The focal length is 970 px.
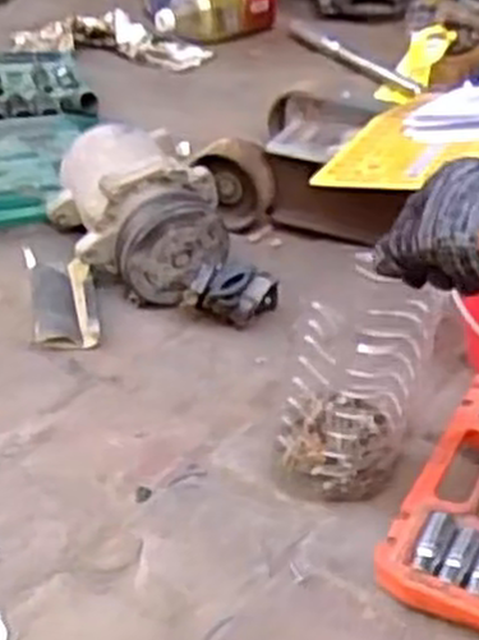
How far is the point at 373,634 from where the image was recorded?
596 millimetres

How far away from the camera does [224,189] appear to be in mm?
998

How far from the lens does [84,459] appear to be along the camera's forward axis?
72.8cm

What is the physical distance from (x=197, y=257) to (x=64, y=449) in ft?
0.741

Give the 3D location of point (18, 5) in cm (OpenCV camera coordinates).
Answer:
(-32.4, -46.3, 153.8)

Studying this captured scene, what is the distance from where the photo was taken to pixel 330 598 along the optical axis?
617 mm

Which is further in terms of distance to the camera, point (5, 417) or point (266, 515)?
point (5, 417)

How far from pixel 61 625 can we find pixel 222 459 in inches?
7.12

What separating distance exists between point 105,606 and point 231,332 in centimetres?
31.1

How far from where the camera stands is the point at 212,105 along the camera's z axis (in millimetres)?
1309

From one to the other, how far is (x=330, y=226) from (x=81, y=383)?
0.330 meters

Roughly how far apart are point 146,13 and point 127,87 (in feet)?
0.909

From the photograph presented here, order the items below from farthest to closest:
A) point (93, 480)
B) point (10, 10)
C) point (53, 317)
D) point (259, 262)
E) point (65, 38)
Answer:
point (10, 10) > point (65, 38) > point (259, 262) > point (53, 317) > point (93, 480)

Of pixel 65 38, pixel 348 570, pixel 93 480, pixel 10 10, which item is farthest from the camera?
pixel 10 10

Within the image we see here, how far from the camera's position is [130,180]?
87.4cm

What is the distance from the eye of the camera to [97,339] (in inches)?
33.43

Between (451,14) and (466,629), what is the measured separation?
1.129 metres

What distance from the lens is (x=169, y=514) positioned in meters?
0.683

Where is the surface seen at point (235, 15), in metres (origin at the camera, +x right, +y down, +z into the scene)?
(-0.002, -0.446, 1.491)

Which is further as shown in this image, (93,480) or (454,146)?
(454,146)

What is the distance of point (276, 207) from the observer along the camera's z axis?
1020mm

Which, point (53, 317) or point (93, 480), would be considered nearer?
point (93, 480)

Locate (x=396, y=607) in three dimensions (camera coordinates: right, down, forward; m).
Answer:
(0.102, 0.188, 0.611)
